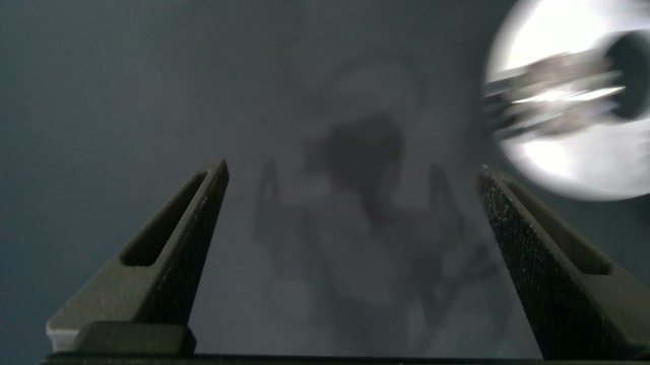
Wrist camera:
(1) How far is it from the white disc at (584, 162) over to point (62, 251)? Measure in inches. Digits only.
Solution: 13.1
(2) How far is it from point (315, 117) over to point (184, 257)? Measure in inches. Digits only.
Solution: 5.2
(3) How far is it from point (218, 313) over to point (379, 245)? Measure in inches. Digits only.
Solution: 4.6
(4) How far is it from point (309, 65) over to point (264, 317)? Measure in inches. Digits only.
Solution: 6.5
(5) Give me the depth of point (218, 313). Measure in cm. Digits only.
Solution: 21.9
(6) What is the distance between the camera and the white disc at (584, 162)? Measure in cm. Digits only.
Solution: 19.3
